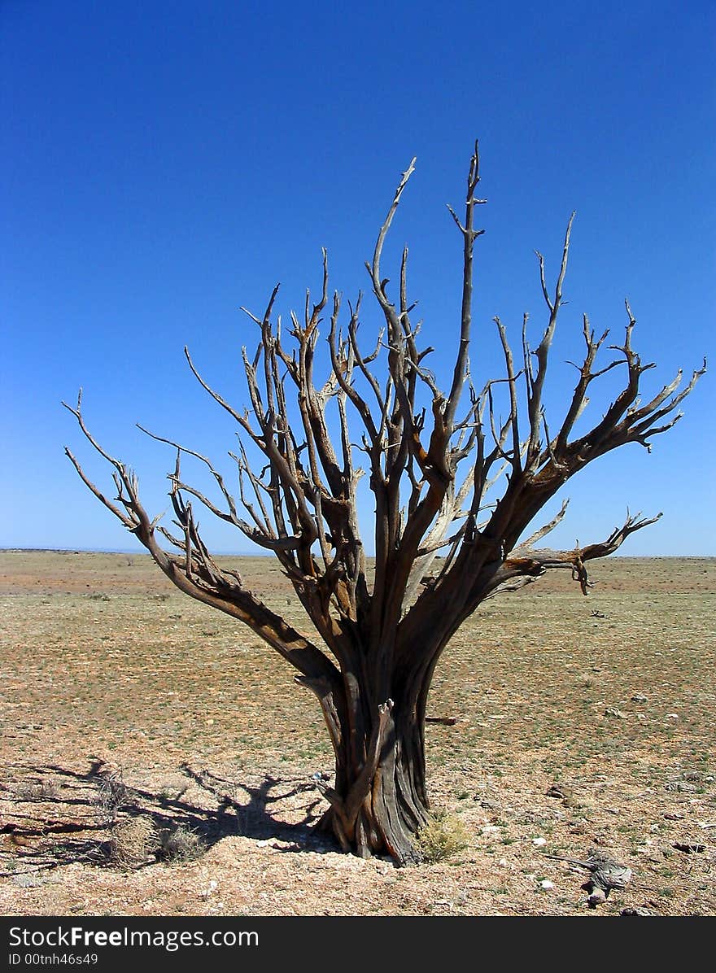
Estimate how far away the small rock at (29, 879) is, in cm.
515.4
